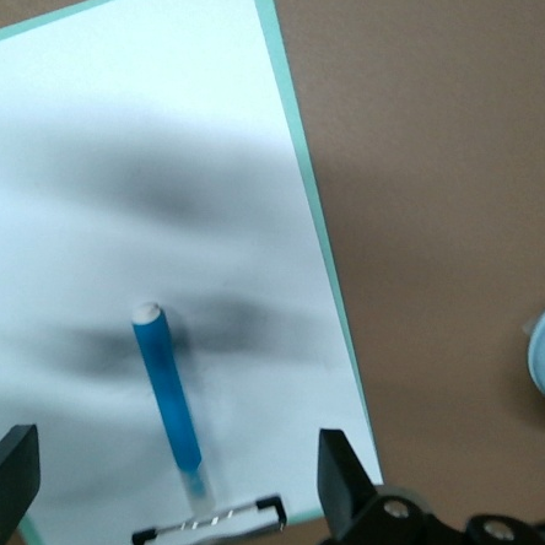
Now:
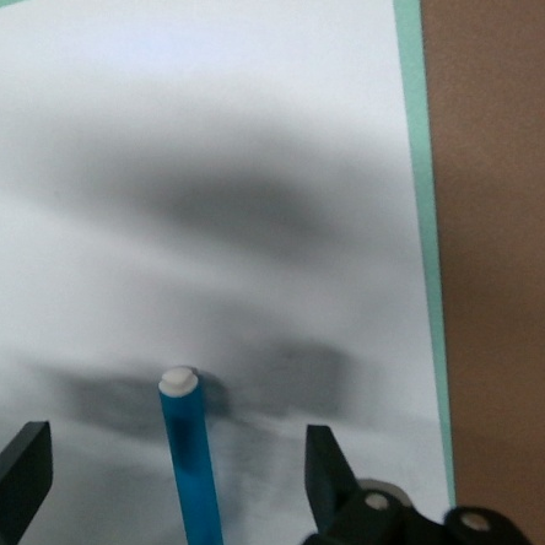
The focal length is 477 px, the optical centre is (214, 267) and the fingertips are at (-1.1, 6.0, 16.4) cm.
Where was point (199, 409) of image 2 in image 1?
[166, 336]
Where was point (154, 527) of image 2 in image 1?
[143, 440]
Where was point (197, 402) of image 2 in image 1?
[163, 330]
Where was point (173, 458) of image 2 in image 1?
[150, 376]
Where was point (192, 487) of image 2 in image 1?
[168, 398]
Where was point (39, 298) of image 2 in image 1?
[33, 267]
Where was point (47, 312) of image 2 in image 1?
[40, 277]
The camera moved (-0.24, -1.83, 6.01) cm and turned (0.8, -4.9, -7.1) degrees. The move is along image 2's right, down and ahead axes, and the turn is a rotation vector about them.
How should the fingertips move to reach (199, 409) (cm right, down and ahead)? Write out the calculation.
Same point in image 1: (166, 336)
Lens distortion: small
With the camera's turn undone = (166, 336) rotated by (-0.8, 4.9, 7.1) degrees = (198, 338)
Shift in y = 338 - 409 = -71 px
Pixels from centre = 338 - 267 = 71 px
Depth = (focal length · move down - pixels from centre · move ahead) / shift = (477 · (-1.83) - 71 · 6.01) / (-71) = (-872.91 - 426.71) / (-71) = -1299.62 / (-71) = 18.3 cm
Right of the camera = (x - centre x) · depth / focal length = (199 - 214) · 18.3 / 477 = -0.6 cm
Down from the camera = (y - centre y) · depth / focal length = (409 - 267) · 18.3 / 477 = 5.4 cm
From the fingertips = (right, down, depth) - fingertips = (-0.6, 5.4, 18.3) - (-1.1, 6.0, 16.4) = (0.5, -0.6, 1.9) cm
Between the fingers? no
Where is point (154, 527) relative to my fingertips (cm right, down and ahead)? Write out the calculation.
Same point in image 1: (143, 440)
Lens distortion: small
With the camera's turn undone = (143, 440) rotated by (-0.8, 4.9, 7.1) degrees = (163, 438)
Shift in y = 438 - 527 = -89 px
Pixels from centre = 438 - 267 = 171 px
Depth = (focal length · move down - pixels from centre · move ahead) / shift = (477 · (-1.83) - 171 · 6.01) / (-89) = (-872.91 - 1027.71) / (-89) = -1900.62 / (-89) = 21.4 cm
Right of the camera = (x - centre x) · depth / focal length = (154 - 214) · 21.4 / 477 = -2.7 cm
Down from the camera = (y - centre y) · depth / focal length = (527 - 267) · 21.4 / 477 = 11.7 cm
From the fingertips = (right, down, depth) - fingertips = (-2.7, 11.7, 21.4) - (-1.1, 6.0, 16.4) = (-1.6, 5.7, 5.0) cm
Between the fingers? no
